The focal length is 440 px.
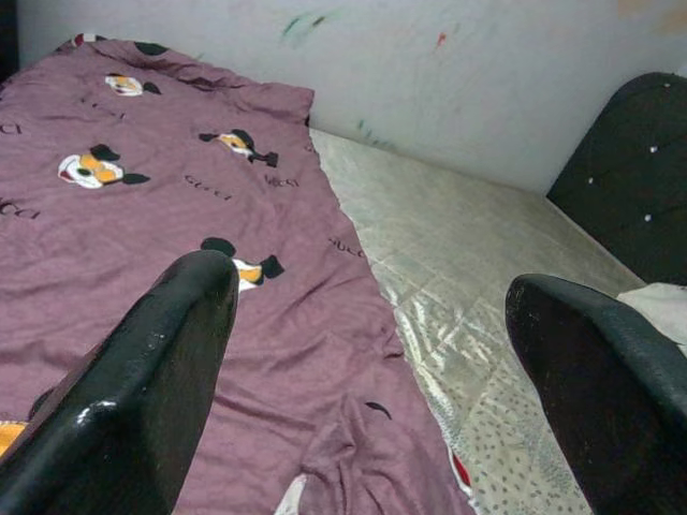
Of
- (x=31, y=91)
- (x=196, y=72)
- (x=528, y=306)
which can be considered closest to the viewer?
(x=528, y=306)

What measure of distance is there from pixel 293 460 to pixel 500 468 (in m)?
0.278

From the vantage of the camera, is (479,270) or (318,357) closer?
(318,357)

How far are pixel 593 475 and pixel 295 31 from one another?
1.391 metres

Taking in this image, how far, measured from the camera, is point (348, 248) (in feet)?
2.700

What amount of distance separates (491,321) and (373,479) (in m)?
0.498

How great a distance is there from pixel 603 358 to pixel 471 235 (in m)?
1.135

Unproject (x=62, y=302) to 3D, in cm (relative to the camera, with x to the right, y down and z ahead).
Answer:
(-32.3, 5.0, 49.9)

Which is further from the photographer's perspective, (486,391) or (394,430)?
(486,391)

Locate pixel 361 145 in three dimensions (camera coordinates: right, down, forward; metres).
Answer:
(0.052, -0.373, 1.450)

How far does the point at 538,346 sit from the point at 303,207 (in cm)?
81.6

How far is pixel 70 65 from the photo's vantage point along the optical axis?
1017 millimetres

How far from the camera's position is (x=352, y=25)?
1.287 meters

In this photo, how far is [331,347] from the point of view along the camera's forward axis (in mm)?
583

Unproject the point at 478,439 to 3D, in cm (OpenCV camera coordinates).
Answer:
(17.6, 24.1, 57.9)

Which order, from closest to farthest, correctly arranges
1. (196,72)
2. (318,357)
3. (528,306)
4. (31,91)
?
(528,306) < (318,357) < (31,91) < (196,72)

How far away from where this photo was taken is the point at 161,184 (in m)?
0.779

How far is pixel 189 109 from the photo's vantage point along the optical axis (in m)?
1.085

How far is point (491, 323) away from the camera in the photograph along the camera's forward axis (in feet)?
2.722

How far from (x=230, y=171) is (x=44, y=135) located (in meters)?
0.322

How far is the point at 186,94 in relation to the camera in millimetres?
1147

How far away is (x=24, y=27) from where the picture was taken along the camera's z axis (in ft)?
3.733

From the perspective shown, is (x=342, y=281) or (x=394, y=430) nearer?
(x=394, y=430)
